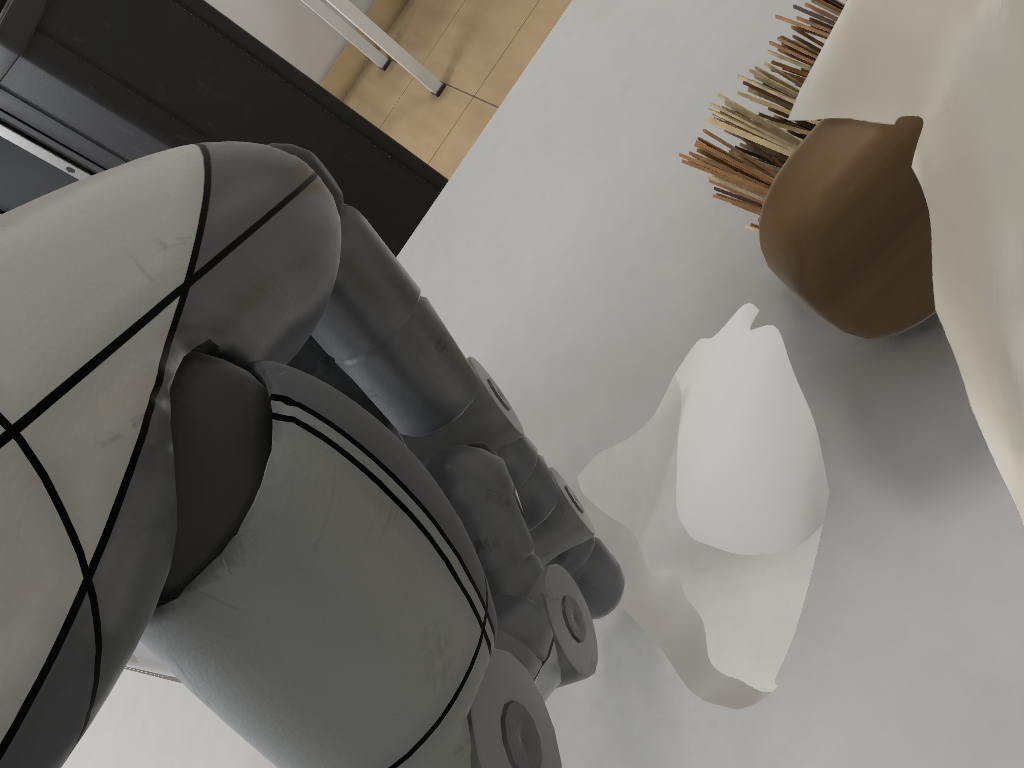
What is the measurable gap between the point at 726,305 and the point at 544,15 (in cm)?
201.7

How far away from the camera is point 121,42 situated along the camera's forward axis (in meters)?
0.54

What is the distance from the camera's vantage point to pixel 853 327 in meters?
0.17

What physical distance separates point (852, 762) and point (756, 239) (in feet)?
0.37

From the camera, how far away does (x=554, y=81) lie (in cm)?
31.1

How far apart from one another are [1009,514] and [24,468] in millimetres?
142

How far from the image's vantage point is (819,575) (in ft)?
0.55

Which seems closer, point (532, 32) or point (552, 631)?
point (552, 631)

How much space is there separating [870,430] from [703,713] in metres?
0.06

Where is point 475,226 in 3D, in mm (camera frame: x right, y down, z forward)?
(-12, -52, 307)

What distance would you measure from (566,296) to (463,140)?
190.9 centimetres

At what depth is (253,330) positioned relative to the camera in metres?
0.10

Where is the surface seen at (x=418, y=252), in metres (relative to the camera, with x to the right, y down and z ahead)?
(-0.033, -0.046, 0.328)

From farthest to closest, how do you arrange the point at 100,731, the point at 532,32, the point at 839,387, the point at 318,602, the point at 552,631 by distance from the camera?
the point at 532,32
the point at 100,731
the point at 839,387
the point at 552,631
the point at 318,602

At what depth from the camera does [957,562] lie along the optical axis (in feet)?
0.50

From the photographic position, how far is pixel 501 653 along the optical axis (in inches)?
4.52

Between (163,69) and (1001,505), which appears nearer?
(1001,505)

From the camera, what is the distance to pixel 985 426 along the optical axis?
14.3 centimetres

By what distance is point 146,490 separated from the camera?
74 millimetres

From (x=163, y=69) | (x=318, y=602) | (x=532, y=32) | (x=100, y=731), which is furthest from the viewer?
(x=532, y=32)

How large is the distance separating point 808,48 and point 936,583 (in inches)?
3.84

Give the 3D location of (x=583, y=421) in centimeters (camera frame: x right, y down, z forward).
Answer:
(1.8, 0.9, 23.0)

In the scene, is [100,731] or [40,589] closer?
[40,589]
